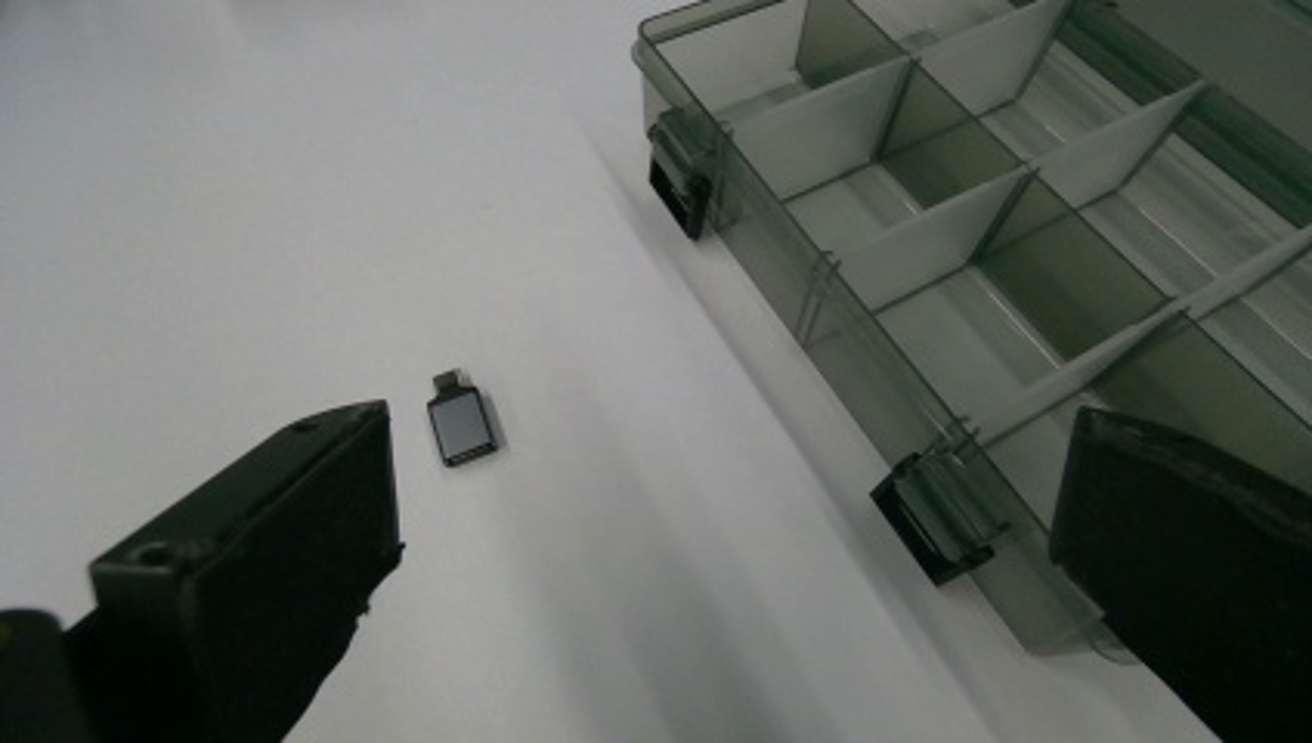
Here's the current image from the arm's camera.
- Could you tell me the width of the small adapter?
- 1.4cm.
